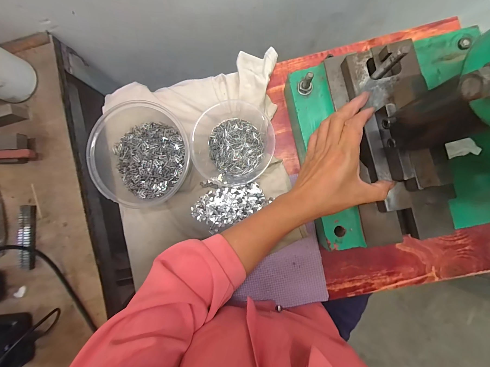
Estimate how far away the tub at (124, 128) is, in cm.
31.4
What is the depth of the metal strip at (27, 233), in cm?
32.2
